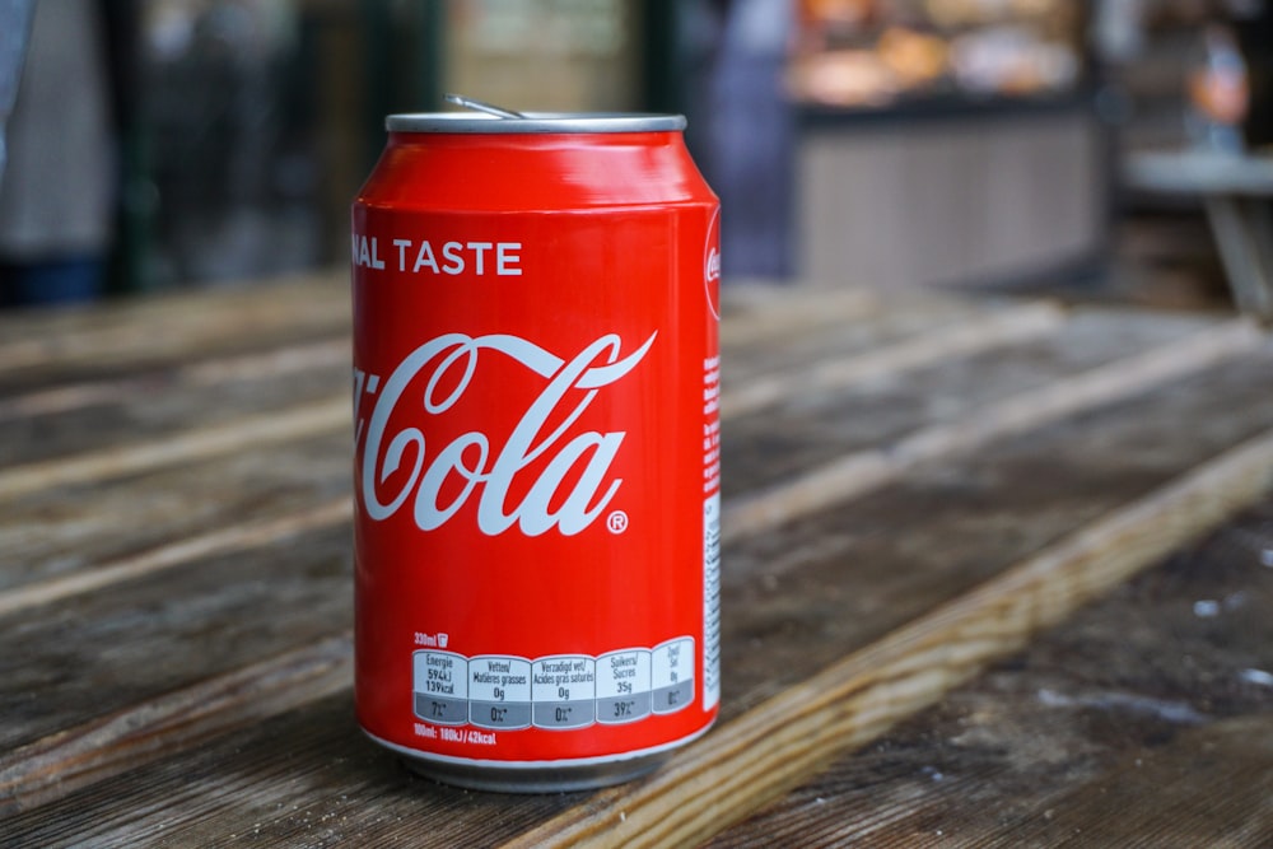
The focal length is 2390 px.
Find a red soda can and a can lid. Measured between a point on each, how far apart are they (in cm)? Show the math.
Red soda can: pixel (536, 448), depth ≈ 41.4 cm
Can lid: pixel (532, 122), depth ≈ 41.7 cm
Offset across the image ≈ 5.7 cm
Depth offset = 41.7 − 41.4 = 0.3 cm
Total distance = √(offset across the image² + depth offset²) = √(5.7² + 0.3²) = 5.7 cm
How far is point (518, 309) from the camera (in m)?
0.412
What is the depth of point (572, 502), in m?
0.418
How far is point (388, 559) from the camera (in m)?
0.429
